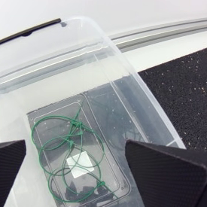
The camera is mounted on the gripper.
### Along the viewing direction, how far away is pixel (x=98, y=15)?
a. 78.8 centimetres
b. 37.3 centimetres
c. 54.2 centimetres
b

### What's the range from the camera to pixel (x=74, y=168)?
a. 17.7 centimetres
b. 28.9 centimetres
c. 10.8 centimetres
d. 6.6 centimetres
b

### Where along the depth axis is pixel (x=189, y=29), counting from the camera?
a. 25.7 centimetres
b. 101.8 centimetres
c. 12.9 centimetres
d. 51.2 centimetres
d

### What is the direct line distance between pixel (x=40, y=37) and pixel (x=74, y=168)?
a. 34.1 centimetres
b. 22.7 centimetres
b

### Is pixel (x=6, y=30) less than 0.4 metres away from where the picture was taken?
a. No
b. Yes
b

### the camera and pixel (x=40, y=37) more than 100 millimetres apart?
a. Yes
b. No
a

